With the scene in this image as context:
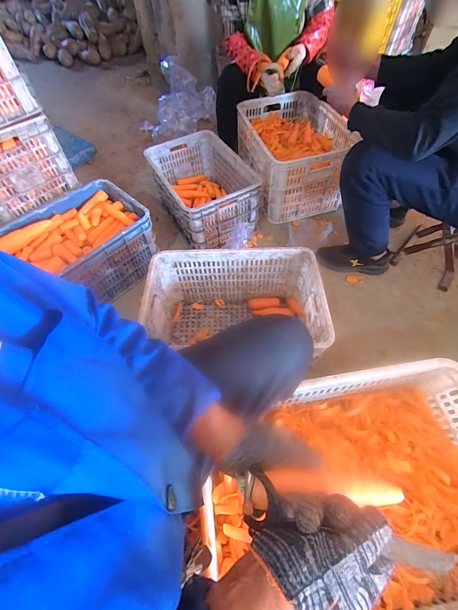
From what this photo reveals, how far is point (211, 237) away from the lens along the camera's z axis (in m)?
1.188

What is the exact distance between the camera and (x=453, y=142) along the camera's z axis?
0.694 m

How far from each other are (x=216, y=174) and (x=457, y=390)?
4.480ft

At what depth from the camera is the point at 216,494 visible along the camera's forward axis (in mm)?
524

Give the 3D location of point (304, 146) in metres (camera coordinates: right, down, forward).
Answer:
(0.382, -0.800, 1.326)

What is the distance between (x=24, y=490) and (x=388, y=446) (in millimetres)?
709

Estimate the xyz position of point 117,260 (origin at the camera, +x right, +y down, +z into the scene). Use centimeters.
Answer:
(-43.1, -17.2, 102.2)

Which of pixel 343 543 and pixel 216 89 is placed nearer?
pixel 343 543

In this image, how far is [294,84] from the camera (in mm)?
1350

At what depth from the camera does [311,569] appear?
228 mm

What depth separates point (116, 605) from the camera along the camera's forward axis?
0.589 ft

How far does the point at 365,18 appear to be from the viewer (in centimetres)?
112.5

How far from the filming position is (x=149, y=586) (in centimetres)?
20.4

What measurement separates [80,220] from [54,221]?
0.305 ft

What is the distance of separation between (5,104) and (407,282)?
1.590 m

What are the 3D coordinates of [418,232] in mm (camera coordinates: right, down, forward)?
(887, -343, 1239)

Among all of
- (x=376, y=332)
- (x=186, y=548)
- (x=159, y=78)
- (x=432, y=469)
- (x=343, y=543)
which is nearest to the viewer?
(x=343, y=543)

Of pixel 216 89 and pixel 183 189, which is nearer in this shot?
pixel 183 189

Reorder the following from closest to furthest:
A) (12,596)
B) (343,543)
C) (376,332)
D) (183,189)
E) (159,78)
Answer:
(12,596) → (343,543) → (376,332) → (183,189) → (159,78)

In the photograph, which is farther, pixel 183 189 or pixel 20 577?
pixel 183 189

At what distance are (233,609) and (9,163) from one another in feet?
4.145

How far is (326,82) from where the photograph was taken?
0.887 m

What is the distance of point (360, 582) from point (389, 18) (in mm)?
2347
